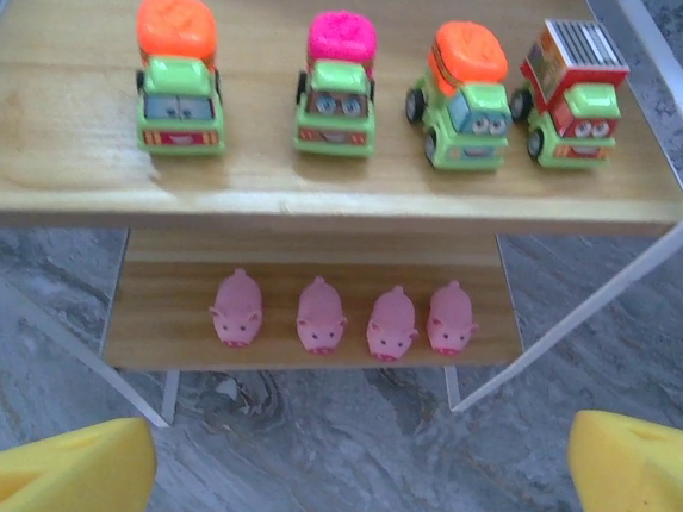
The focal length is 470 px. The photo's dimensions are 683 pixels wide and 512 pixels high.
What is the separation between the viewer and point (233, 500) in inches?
16.18

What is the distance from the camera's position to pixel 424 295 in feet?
1.140

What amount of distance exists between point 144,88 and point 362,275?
0.226m

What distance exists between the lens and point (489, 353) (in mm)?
329

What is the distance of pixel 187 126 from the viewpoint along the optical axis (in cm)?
16.3

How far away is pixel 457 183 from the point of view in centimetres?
18.0

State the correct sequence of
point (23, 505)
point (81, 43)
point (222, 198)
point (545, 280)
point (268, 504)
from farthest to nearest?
1. point (545, 280)
2. point (268, 504)
3. point (81, 43)
4. point (222, 198)
5. point (23, 505)

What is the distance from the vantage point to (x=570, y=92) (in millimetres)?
175

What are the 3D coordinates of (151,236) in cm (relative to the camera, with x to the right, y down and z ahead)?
(-14.3, -1.5, 35.5)

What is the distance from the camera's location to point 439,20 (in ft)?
0.772

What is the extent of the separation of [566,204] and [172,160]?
0.498 ft

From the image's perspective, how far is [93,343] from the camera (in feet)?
1.545

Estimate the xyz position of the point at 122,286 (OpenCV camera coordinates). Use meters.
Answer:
(-0.155, 0.021, 0.332)

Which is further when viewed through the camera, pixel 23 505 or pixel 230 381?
pixel 230 381

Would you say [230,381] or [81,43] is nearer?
[81,43]

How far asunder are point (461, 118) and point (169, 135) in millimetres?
103

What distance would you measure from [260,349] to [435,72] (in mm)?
215

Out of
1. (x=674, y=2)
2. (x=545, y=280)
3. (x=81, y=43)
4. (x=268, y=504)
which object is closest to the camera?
(x=81, y=43)

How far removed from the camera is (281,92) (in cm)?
19.7

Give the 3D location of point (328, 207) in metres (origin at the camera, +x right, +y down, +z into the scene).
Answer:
(-0.005, -0.017, 0.169)

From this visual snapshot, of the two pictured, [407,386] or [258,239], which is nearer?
[258,239]

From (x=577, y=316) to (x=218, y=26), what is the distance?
23.6 cm

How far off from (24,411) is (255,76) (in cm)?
41.0
